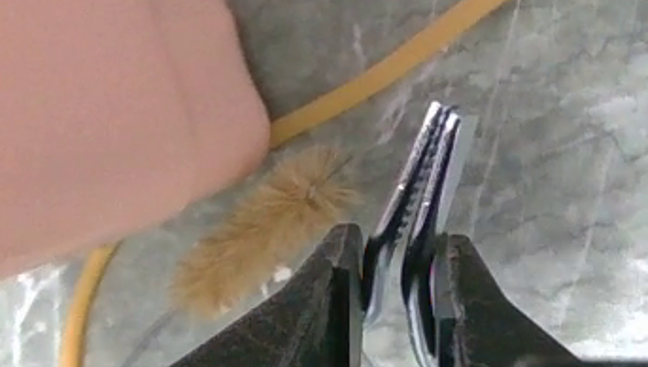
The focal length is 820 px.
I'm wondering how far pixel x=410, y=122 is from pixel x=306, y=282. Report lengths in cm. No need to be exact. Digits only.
14
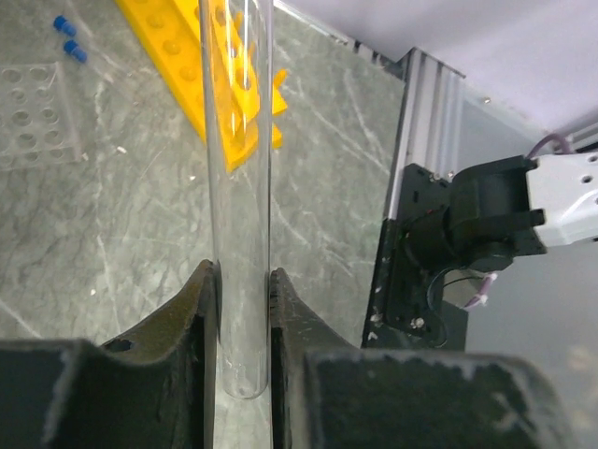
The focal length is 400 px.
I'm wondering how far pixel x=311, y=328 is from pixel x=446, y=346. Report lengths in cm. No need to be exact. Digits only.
40
